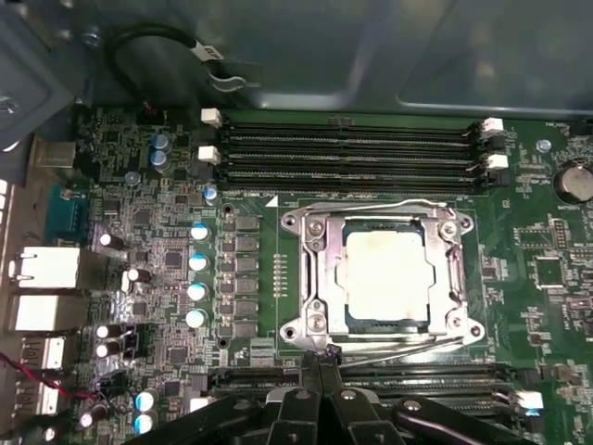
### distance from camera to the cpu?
7.2 inches

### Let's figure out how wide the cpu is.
1.9 inches

